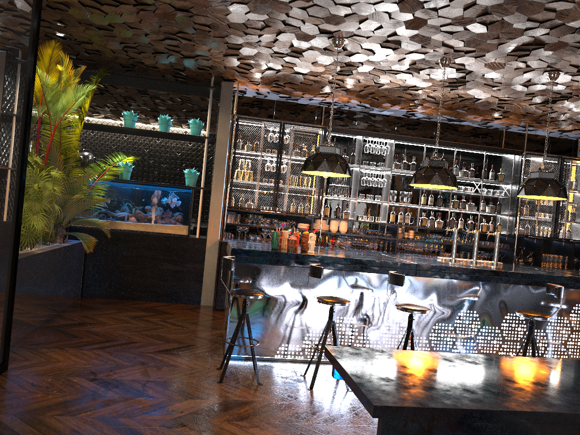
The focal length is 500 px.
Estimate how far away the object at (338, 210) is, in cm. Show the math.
Opposite edges: (338, 201), (336, 218)
Actual size ≈ 29.5 cm
Size in the image = sqrt((338 - 336)^2 + (218 - 201)^2) = 17 px
Depth = focal length * actual size / size in the image = 500 * 29.5 / 17 = 867.6 cm
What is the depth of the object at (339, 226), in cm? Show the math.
Opposite edges: (329, 225), (348, 225)
Actual size ≈ 31.7 cm
Size in the image = 348 - 329 = 19 px
Depth = focal length * actual size / size in the image = 500 * 31.7 / 19 = 834.2 cm
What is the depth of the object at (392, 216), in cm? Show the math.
Opposite edges: (393, 207), (392, 223)
Actual size ≈ 27.8 cm
Size in the image = sqrt((393 - 392)^2 + (223 - 207)^2) = 16 px
Depth = focal length * actual size / size in the image = 500 * 27.8 / 16 = 868.8 cm
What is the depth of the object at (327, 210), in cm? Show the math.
Opposite edges: (327, 200), (325, 217)
Actual size ≈ 28.6 cm
Size in the image = sqrt((327 - 325)^2 + (217 - 200)^2) = 17 px
Depth = focal length * actual size / size in the image = 500 * 28.6 / 17 = 841.2 cm
